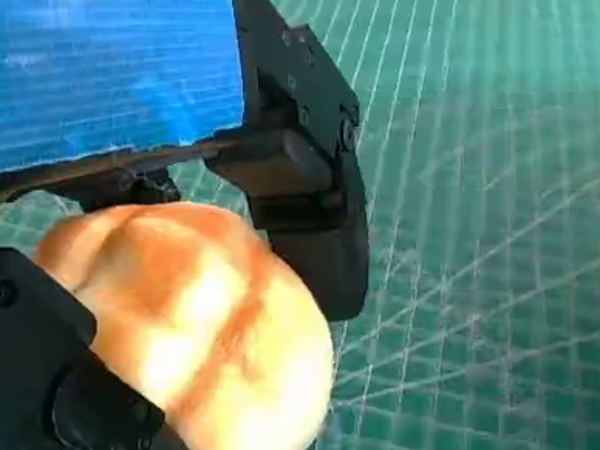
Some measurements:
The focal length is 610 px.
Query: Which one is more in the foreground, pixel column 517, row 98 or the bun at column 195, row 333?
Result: Of pixel column 517, row 98 and the bun at column 195, row 333, the shallower in depth is the bun at column 195, row 333.
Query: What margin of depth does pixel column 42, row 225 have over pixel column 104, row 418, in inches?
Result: Compared with pixel column 104, row 418, pixel column 42, row 225 is farther from the lens by 5.2 inches.
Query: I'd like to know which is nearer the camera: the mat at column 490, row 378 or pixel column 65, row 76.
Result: In the comparison between the mat at column 490, row 378 and pixel column 65, row 76, the closer to the camera is pixel column 65, row 76.
